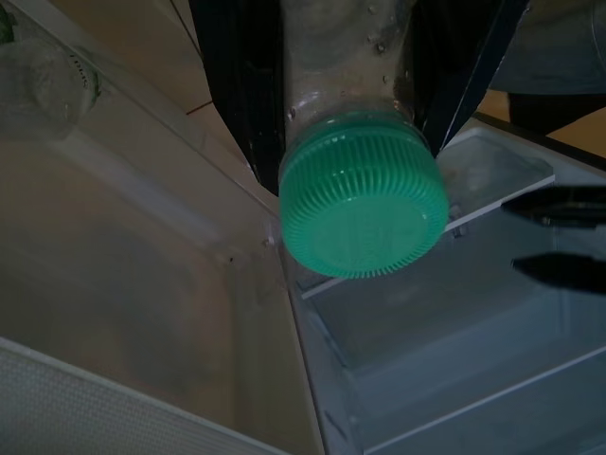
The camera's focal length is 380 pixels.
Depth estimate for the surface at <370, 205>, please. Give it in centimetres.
About 6.4 cm

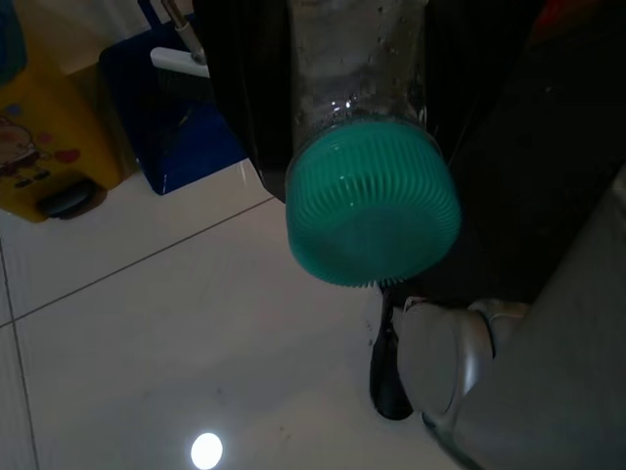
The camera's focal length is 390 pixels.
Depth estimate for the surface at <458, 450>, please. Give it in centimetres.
About 24.3 cm

